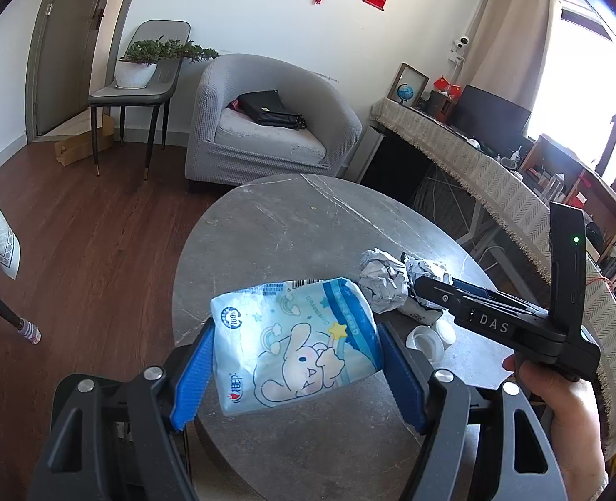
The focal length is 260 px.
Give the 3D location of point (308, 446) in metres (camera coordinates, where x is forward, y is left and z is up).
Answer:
(0.119, -0.002, -0.116)

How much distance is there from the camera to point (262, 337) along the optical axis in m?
0.105

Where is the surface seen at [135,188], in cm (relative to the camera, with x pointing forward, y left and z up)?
(97.4, 80.4, 29.5)

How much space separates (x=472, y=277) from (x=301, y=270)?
307mm

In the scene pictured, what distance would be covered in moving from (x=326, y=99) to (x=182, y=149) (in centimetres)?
92.8

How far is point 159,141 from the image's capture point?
1329mm

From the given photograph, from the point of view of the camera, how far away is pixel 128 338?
0.542 m

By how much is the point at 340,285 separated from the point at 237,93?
4.440 feet

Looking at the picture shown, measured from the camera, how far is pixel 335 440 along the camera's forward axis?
0.126 metres

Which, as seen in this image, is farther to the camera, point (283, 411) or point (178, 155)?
point (178, 155)

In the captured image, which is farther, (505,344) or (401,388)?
(505,344)

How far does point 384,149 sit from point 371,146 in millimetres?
93

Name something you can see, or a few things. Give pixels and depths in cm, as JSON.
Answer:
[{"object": "blue tissue pack", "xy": [296, 343], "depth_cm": 10.3}]

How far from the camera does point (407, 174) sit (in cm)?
159.7

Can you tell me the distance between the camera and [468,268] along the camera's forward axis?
0.378 metres

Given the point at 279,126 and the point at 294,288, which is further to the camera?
the point at 279,126

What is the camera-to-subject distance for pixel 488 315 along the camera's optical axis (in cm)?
12.7

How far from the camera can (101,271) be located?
0.635m
